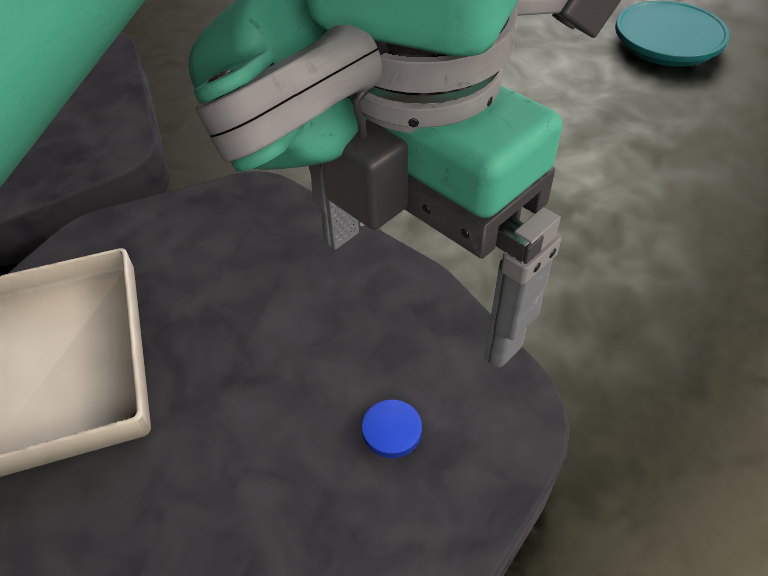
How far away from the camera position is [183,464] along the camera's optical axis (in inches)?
19.10

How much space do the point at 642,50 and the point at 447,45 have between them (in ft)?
2.69

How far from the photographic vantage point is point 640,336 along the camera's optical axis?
2.087 feet

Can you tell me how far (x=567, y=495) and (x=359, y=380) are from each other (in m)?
0.19

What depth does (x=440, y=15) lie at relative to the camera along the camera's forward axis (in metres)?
0.21

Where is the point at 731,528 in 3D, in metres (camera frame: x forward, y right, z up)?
(0.518, 0.269, -0.186)

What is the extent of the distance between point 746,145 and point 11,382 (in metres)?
0.83

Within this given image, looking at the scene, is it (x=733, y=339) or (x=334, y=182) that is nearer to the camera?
(x=334, y=182)

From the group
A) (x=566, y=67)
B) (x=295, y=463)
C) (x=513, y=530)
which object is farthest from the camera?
(x=566, y=67)

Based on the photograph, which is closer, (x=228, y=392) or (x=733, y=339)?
(x=228, y=392)

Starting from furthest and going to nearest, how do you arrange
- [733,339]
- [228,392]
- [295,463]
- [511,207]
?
1. [733,339]
2. [228,392]
3. [295,463]
4. [511,207]

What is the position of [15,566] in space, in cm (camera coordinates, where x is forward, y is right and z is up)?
(44.1, -24.2, -18.3)

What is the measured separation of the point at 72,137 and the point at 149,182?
0.10m

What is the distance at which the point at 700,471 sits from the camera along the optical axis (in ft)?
1.80

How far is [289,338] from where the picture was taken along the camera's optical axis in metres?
0.56

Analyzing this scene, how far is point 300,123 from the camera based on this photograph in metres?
0.21

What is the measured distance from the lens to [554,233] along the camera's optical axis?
277 millimetres

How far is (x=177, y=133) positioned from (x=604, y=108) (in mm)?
550

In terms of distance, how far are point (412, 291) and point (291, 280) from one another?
10.8 cm

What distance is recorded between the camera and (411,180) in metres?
0.28

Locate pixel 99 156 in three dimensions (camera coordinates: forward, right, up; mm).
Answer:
(729, -310, 143)

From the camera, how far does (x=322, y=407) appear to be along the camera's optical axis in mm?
513
